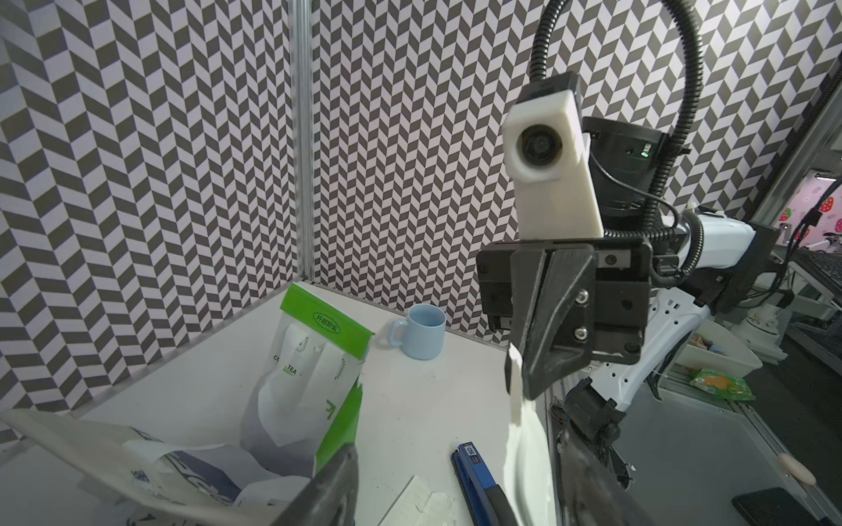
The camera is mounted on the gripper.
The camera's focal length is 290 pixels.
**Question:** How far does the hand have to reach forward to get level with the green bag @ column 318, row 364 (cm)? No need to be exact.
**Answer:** 19cm

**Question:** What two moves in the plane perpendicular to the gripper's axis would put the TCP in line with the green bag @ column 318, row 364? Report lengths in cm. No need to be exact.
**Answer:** 14cm to the left; 14cm down

